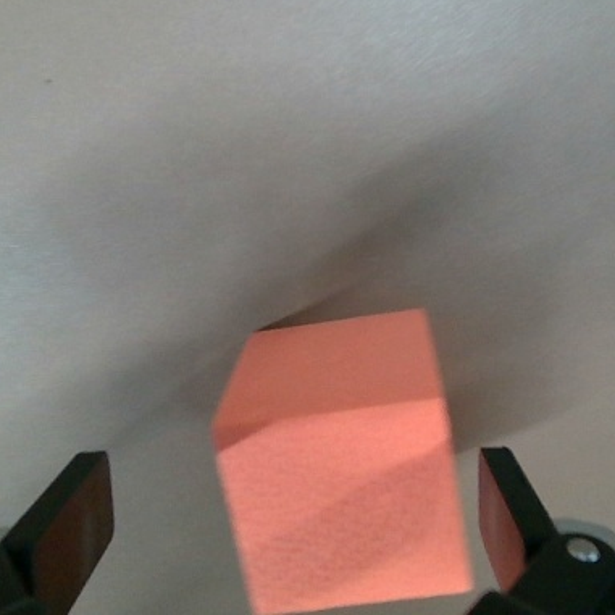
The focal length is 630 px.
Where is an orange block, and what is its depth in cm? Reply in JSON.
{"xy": [331, 436], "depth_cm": 15.5}
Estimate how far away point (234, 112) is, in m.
0.197
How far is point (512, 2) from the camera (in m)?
0.186
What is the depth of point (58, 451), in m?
0.228
